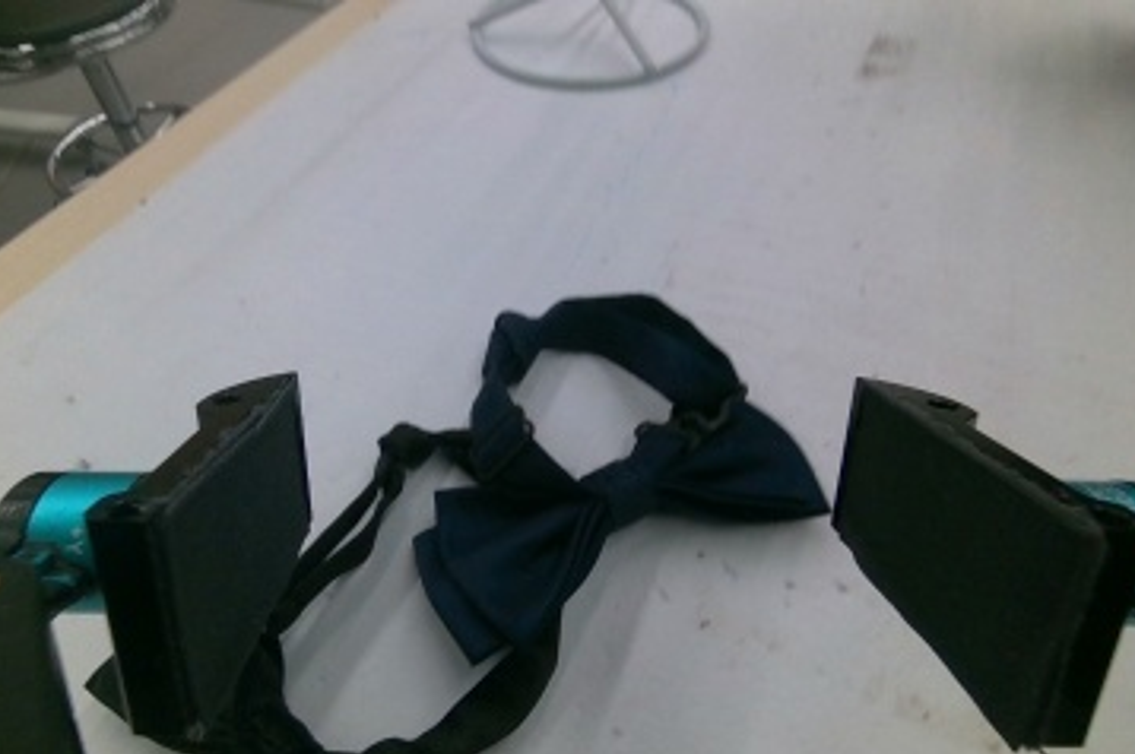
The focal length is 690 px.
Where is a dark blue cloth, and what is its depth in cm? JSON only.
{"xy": [714, 464], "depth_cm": 19.9}
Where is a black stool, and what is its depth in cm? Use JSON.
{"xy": [17, 36], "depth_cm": 98.2}
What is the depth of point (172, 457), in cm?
7.6
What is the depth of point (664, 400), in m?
0.235
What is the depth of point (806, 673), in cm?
17.8
